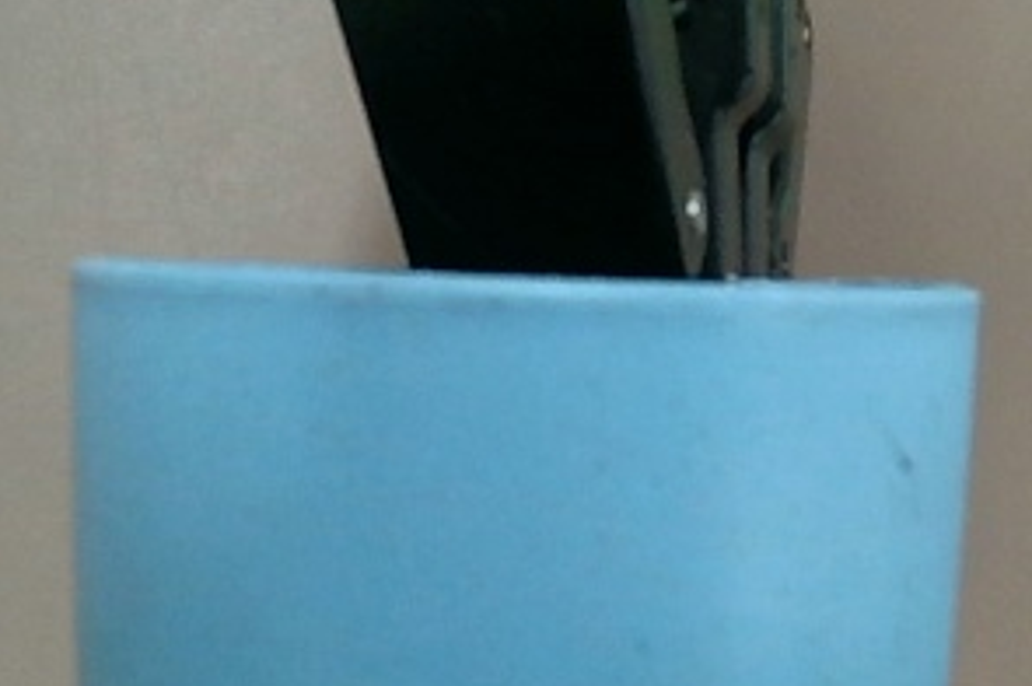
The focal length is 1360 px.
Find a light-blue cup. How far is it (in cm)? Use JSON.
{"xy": [516, 607], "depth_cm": 8.9}
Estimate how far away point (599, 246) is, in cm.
13.0
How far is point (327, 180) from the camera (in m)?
0.488
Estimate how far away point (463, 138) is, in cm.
12.6
